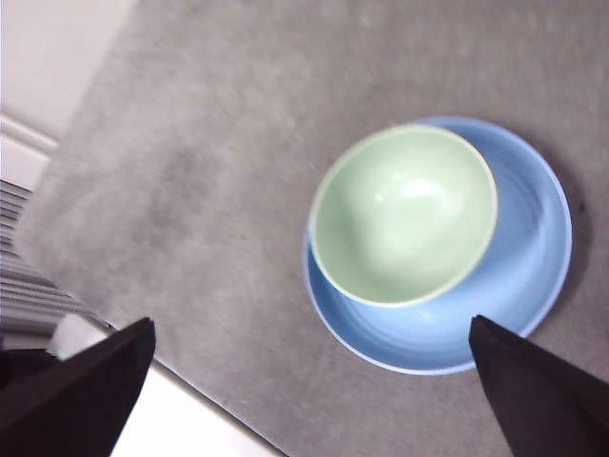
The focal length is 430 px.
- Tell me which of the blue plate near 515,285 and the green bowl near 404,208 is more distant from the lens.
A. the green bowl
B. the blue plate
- A.
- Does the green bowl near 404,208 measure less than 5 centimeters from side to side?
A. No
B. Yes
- A.
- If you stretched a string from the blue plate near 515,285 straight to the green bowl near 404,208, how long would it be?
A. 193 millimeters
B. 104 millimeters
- B.
